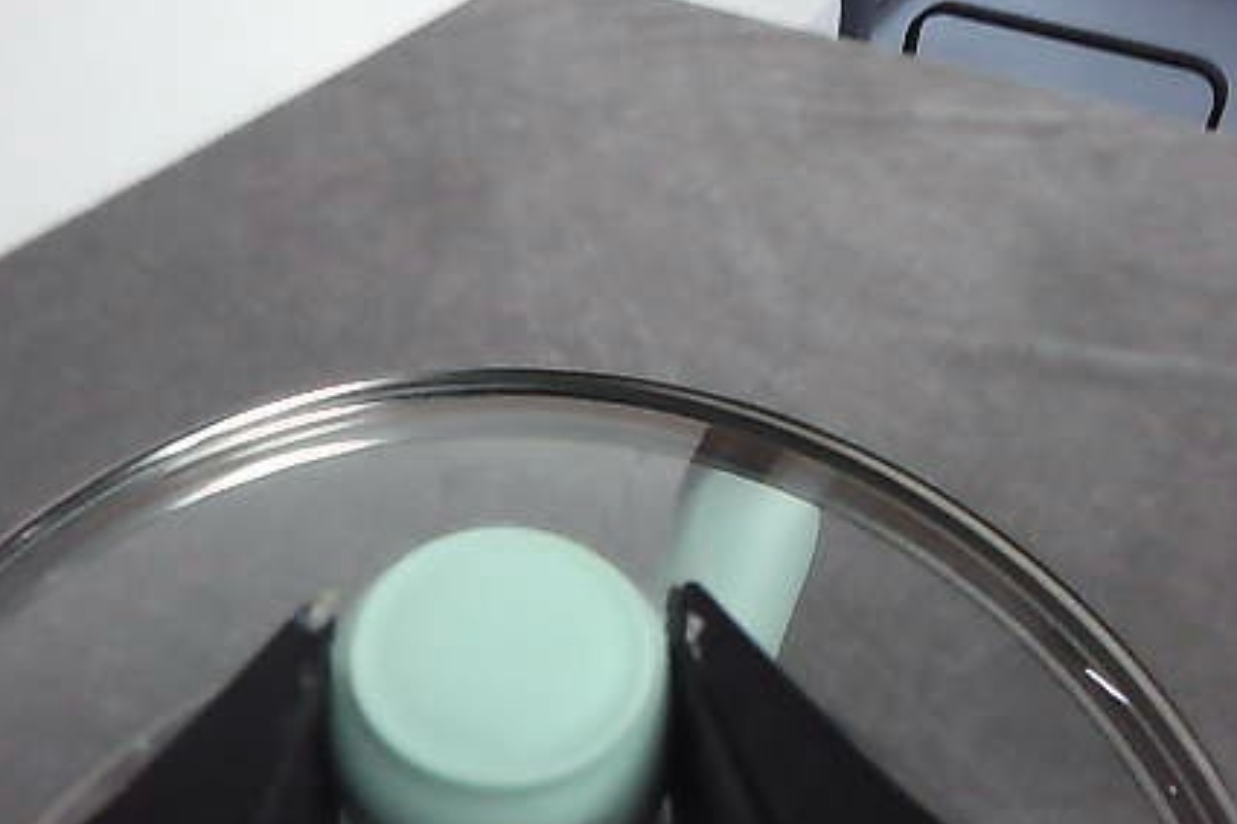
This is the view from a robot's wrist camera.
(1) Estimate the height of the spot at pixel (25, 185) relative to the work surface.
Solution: It's 0.024 m up.
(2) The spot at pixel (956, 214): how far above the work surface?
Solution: Its height is 0.000 m.
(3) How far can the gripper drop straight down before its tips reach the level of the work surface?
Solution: I'd estimate 0.224 m.
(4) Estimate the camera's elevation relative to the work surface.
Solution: The camera is at 0.320 m.
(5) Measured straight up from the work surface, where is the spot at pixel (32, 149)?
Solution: It's 0.039 m up.
